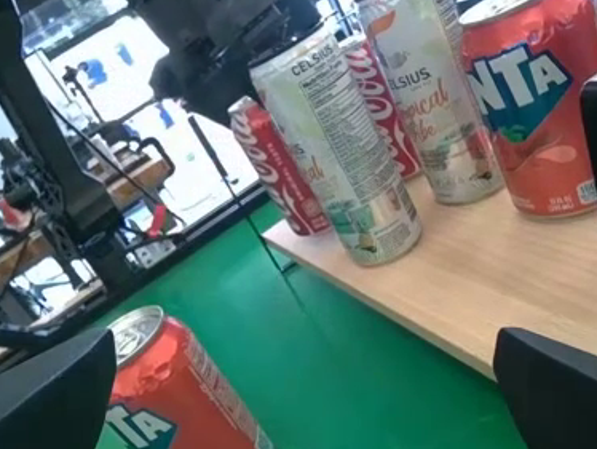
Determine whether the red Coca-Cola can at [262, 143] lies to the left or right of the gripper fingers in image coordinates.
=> left
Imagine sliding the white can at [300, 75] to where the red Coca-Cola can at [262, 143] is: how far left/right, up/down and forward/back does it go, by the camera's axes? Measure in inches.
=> left by 0.9 / down by 0.5 / forward by 3.9
